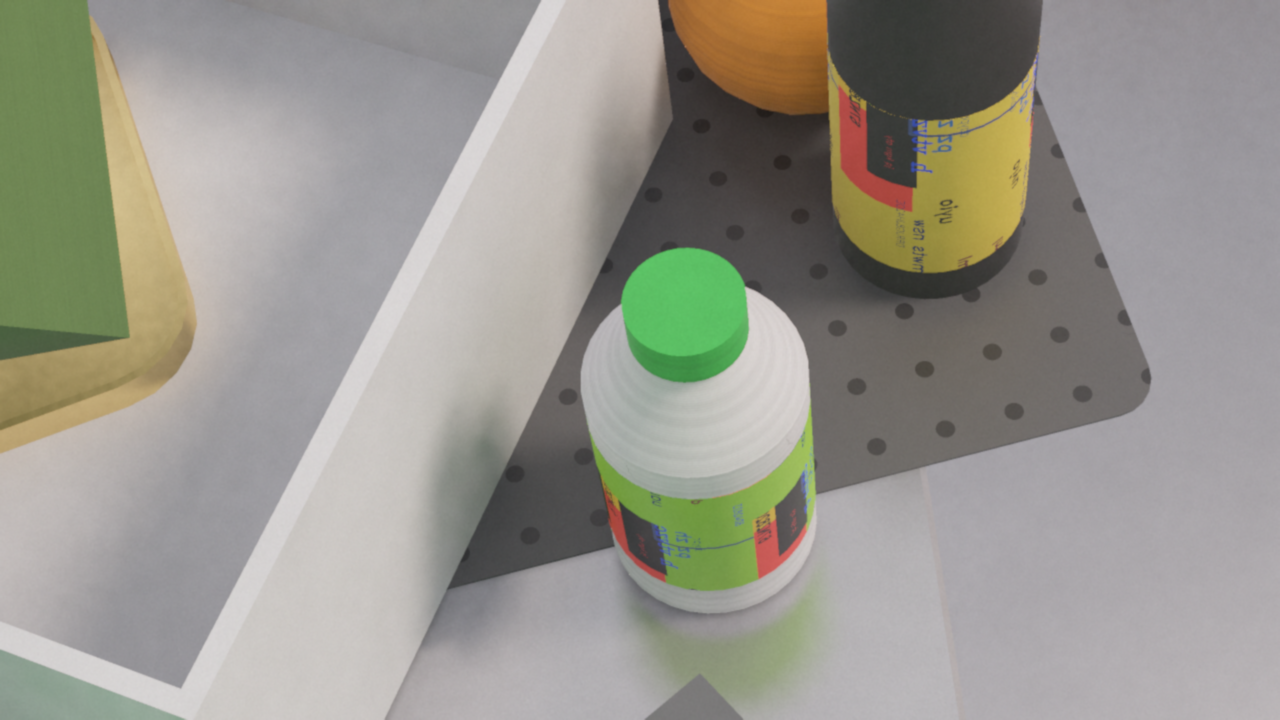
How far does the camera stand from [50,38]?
0.61 m

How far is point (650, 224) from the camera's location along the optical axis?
741 millimetres

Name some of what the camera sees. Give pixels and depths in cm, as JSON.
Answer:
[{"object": "bottle", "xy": [702, 434], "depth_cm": 60.0}]

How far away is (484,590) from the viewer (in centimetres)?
68.8

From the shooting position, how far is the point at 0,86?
1.916 feet

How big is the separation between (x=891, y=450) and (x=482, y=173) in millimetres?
155

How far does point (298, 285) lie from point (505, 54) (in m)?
0.10

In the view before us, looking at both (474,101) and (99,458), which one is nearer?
(99,458)

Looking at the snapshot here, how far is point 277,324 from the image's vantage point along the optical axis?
28.81 inches

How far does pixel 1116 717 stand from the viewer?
1567mm

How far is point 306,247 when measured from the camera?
2.442 ft

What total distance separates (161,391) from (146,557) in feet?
0.18

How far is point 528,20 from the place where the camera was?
0.73m

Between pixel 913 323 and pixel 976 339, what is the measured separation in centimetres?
1.9

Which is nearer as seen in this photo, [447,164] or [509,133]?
[509,133]

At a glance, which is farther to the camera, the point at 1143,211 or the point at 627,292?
the point at 1143,211

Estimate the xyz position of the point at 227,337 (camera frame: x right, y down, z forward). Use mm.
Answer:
(-122, -7, 731)

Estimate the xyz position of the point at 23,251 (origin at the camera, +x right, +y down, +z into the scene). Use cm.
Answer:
(-14.6, -2.6, 58.2)
